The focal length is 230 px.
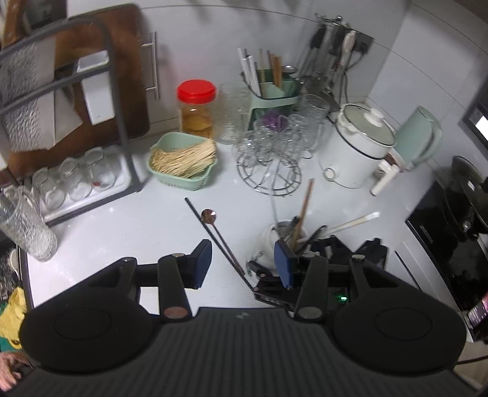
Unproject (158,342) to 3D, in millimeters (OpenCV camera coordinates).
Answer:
(-21, 38, 46)

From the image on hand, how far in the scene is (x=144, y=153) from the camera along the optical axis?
0.55 meters

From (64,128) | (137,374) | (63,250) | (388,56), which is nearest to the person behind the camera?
(137,374)

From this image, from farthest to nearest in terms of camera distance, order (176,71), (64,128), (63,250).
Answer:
(176,71), (63,250), (64,128)

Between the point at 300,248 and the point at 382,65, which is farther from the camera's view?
the point at 382,65

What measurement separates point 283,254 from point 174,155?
0.41m

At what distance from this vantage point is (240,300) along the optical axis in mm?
378

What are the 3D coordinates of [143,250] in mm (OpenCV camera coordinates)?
(-191, 111, 399)

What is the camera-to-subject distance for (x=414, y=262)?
1.639 feet

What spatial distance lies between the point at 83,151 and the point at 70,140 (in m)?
0.04

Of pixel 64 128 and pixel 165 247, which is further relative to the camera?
pixel 165 247

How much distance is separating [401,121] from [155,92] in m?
1.10

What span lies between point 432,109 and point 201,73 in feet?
3.31

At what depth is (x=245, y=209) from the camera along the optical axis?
50.1cm

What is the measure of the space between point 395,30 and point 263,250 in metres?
1.13

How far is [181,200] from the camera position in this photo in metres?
0.48

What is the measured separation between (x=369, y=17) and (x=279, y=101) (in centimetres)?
57.9

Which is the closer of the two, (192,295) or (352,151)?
(192,295)

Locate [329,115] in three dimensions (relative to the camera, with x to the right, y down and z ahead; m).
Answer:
(0.338, -0.300, 0.819)

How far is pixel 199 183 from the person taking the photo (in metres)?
0.47

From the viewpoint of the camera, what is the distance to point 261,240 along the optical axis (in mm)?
344

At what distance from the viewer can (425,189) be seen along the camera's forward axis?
71.1cm

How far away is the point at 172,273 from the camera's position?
8.5 cm
